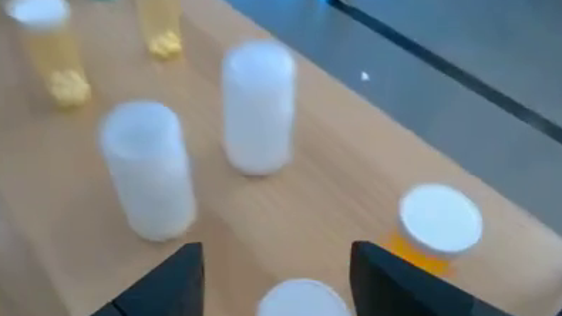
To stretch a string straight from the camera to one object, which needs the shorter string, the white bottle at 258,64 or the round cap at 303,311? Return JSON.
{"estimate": "the round cap"}
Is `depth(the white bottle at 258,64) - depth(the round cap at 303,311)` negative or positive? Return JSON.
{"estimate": "positive"}
